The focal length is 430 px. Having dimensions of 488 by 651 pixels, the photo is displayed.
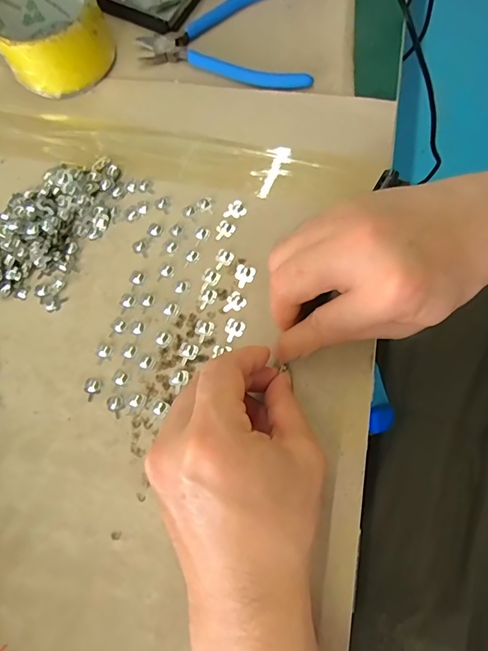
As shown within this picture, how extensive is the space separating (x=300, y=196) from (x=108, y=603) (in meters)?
0.294

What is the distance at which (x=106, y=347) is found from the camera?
0.306 metres

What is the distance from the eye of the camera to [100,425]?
0.290 metres

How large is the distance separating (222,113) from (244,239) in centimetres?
11.2

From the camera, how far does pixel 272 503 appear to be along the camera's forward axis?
0.624ft

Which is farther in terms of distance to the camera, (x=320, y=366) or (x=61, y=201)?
(x=61, y=201)

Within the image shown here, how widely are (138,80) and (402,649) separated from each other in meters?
0.514

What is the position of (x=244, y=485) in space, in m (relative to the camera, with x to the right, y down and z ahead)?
(0.001, 0.069, 0.185)

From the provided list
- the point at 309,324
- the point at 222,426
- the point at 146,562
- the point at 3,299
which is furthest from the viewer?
the point at 3,299

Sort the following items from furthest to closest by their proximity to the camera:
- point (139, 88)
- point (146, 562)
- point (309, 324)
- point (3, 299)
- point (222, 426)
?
point (139, 88) → point (3, 299) → point (146, 562) → point (309, 324) → point (222, 426)

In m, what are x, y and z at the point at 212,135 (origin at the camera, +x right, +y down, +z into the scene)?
(-0.025, -0.150, 0.341)

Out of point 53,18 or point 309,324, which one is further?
point 53,18

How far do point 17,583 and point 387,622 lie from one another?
0.274 metres

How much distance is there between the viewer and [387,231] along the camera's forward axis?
211mm

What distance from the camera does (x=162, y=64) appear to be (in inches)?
14.32

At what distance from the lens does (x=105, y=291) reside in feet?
1.044

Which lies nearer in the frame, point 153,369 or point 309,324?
point 309,324

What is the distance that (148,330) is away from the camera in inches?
12.02

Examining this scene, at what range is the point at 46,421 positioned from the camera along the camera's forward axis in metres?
0.293

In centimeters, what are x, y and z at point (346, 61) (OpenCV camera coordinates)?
(8.4, -21.6, 34.6)

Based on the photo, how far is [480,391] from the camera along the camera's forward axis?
39.0 cm

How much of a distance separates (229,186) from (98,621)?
29.7 centimetres
